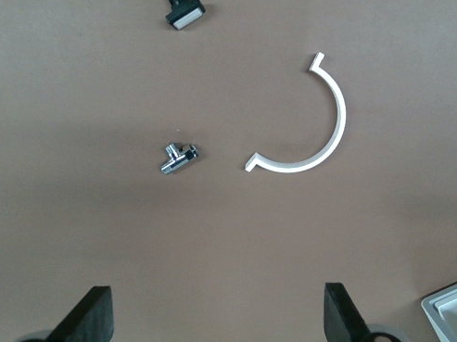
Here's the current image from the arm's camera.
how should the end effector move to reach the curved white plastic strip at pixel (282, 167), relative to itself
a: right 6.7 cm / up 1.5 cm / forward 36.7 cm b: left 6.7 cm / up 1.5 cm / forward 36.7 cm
a: right 6.7 cm / up 1.5 cm / forward 36.7 cm

